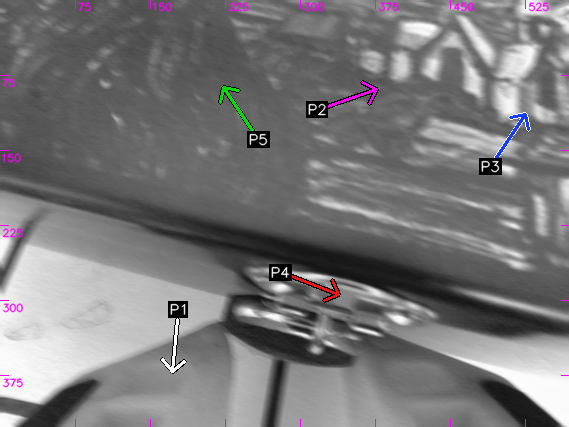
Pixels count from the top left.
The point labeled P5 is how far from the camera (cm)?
6.7 cm.
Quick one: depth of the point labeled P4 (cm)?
6.4 cm.
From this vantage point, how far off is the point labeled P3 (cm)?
7.0 cm.
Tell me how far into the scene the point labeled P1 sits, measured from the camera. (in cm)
7.1 cm.
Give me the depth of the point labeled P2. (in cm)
6.8 cm.
